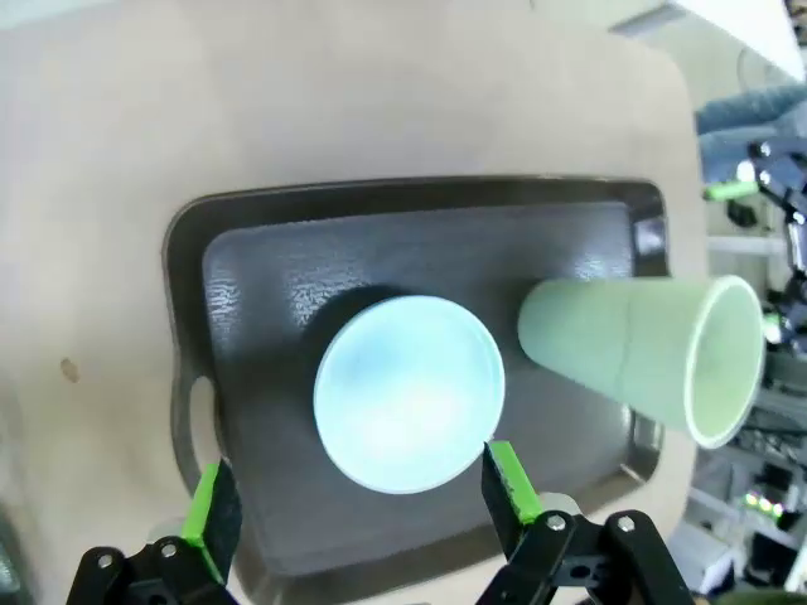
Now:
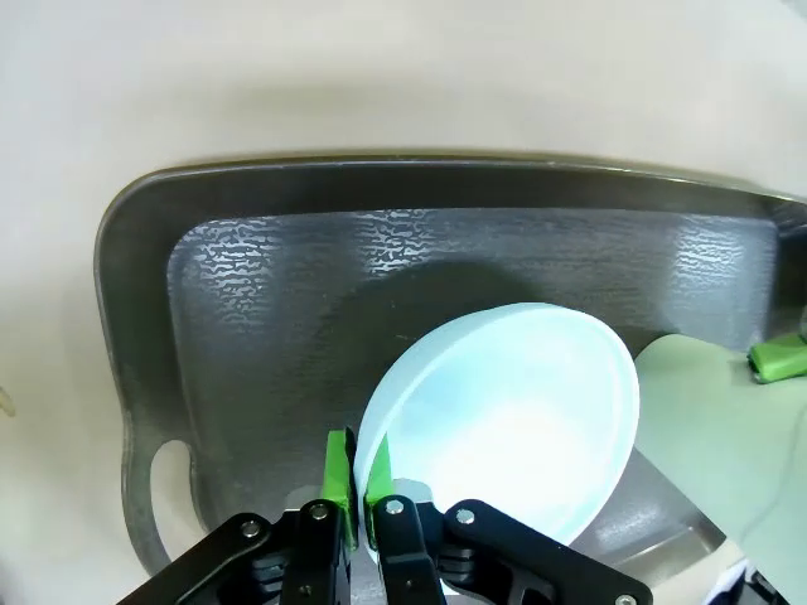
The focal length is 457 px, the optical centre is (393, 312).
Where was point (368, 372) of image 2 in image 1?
[330, 323]
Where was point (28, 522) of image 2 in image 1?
[74, 479]
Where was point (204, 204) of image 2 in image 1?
[227, 219]
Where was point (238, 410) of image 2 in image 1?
[247, 355]
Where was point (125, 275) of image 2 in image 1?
[180, 260]
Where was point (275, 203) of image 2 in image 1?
[268, 217]
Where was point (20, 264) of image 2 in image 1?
[94, 264]
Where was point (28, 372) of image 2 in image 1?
[93, 343]
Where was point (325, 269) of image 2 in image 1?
[299, 256]
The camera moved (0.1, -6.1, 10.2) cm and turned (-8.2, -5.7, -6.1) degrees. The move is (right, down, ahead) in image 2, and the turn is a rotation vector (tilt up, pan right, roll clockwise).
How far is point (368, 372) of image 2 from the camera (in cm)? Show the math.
In image 1: (330, 323)
Lens distortion: small
Without the rotation = (330, 323) rotated by (8.2, 5.7, 6.1) degrees = (378, 253)
Parallax in y = 253 - 372 = -119 px
Pixels from centre = 253 - 312 = -59 px
Depth = (focal length * move down - pixels from centre * move ahead) / parallax = (457 * (-6.1) - (-59) * 10.2) / (-119) = (-2787.7 - (-601.8)) / (-119) = -2185.9 / (-119) = 18.4 cm
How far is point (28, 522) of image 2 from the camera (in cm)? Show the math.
In image 1: (74, 479)
Lens distortion: too large to triangulate
Estimated depth ~ 17.3 cm
